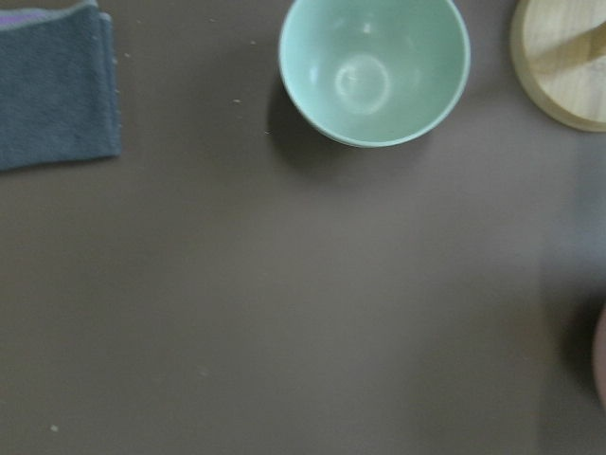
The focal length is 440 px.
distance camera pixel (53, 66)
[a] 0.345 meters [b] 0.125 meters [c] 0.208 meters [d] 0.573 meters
[a] 0.345 meters
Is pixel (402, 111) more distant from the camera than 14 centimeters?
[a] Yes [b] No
[a] Yes
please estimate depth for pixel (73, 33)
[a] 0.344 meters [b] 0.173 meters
[a] 0.344 meters
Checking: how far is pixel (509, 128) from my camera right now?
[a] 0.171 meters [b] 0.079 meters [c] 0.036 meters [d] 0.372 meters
[d] 0.372 meters
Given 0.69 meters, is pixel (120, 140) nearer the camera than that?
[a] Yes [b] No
[a] Yes
